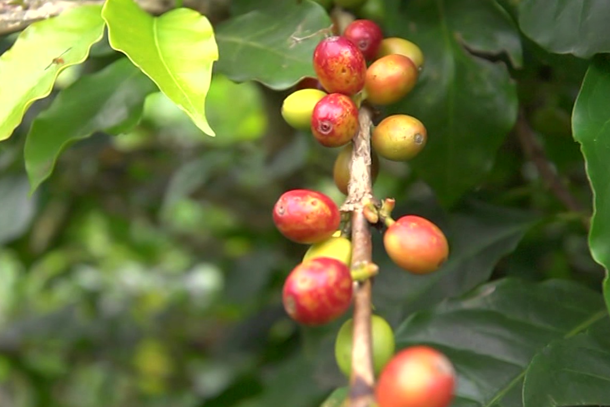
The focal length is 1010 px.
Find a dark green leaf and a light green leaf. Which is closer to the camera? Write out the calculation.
Dark green leaf: pixel (85, 115), depth ≈ 27.0 cm
Light green leaf: pixel (35, 69), depth ≈ 24.1 cm
Depths: 24.1 < 27.0
Closer: light green leaf
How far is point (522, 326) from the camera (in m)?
0.270
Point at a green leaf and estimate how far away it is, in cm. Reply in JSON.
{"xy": [457, 95], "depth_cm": 28.2}
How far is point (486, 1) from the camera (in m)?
0.290
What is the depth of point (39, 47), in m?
0.245
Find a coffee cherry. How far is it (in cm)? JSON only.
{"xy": [415, 387], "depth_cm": 16.4}
